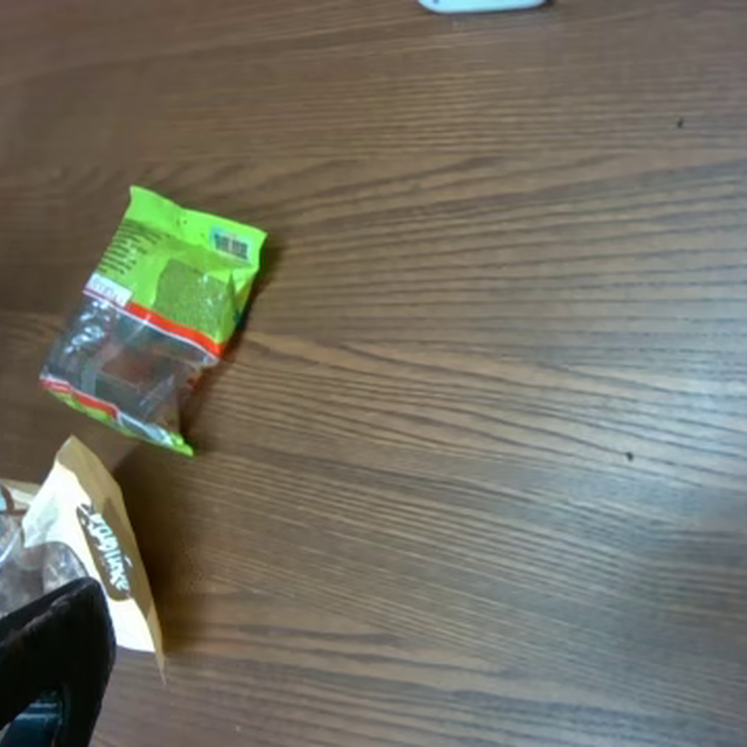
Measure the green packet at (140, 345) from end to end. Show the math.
Physical span ≈ 15.4 cm
Endpoints: (112, 424), (190, 210)
Span in the image = √((190 - 112)² + (424 - 210)²) = 228 px
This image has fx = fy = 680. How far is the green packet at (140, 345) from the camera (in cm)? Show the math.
Distance from the camera = focal length × physical span / span in the image = 680 × 15.4 / 228 = 45.9 cm
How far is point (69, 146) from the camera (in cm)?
54.8
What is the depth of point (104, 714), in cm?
45.5
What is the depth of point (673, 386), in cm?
34.5
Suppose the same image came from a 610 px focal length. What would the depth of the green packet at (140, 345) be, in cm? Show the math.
Distance from the camera = focal length × physical span / span in the image = 610 × 15.4 / 228 = 41.2 cm
